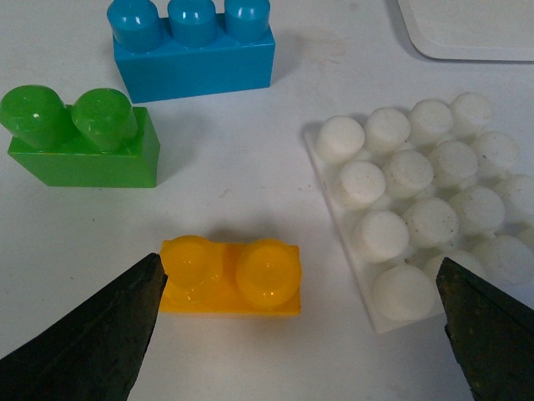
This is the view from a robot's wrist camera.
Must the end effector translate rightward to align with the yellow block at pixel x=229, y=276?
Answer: nope
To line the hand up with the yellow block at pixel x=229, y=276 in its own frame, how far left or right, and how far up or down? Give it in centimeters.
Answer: left by 2.5 cm, down by 2.9 cm
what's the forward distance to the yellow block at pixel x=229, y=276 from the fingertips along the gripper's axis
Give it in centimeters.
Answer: 2.7 cm
